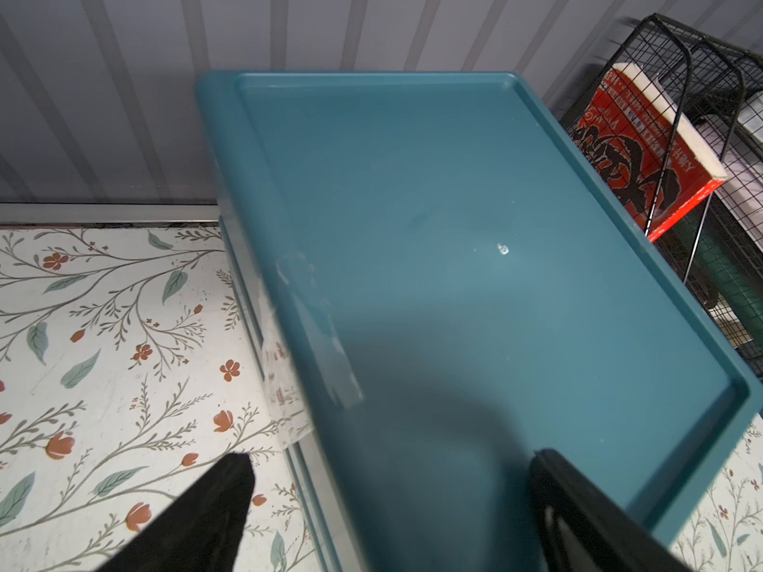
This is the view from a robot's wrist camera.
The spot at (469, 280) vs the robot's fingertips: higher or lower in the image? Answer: higher
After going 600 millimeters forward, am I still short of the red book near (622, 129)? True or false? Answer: false
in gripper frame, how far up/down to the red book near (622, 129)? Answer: up 7 centimeters
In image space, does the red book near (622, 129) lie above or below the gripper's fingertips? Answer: above
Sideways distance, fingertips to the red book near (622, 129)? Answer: right 23 centimeters
